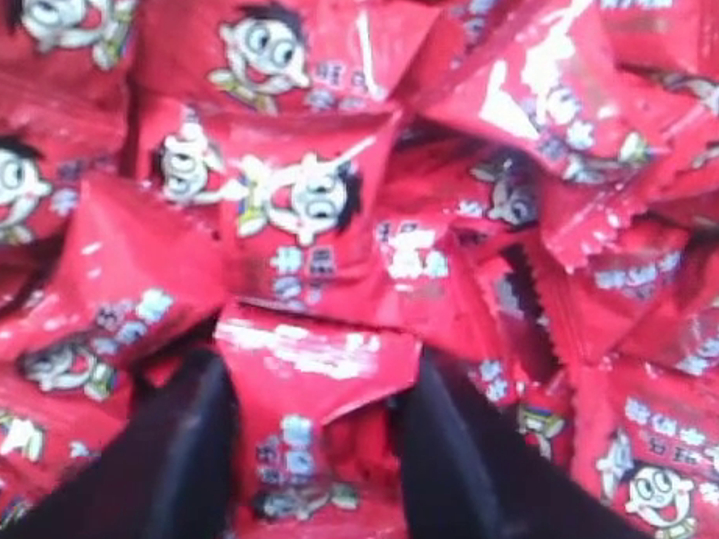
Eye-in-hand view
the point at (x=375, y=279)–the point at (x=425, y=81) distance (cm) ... 3
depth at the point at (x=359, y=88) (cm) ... 10
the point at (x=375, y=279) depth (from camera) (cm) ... 11
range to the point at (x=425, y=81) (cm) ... 10
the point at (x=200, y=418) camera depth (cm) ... 9
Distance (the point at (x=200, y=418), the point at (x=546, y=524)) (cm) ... 4
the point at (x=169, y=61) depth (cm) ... 10
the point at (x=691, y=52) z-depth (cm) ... 11
